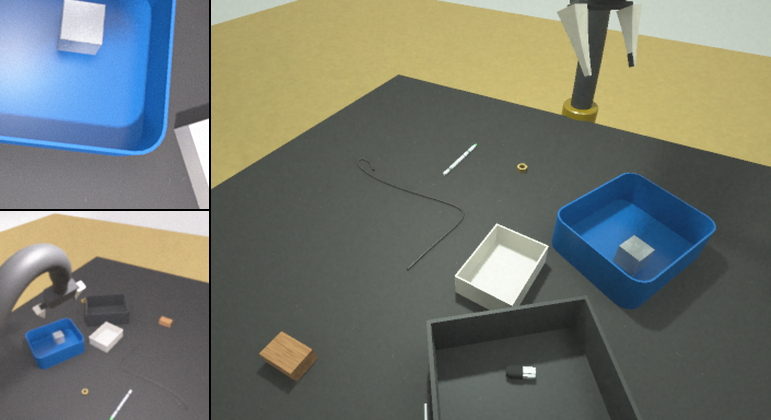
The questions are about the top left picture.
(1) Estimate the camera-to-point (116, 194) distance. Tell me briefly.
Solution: I'd say 16.0 in.
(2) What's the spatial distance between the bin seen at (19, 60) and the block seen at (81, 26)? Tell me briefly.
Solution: Somewhere around 2.8 in.
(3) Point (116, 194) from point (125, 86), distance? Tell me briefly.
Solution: The distance is about 4.1 in.
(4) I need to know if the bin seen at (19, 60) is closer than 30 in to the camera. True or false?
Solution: True.
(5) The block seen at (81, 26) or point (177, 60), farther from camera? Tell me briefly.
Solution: That would be point (177, 60).
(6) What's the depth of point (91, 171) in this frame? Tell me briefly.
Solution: Looks like 15.9 in.
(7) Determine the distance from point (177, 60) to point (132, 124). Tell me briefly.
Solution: ~3.3 in
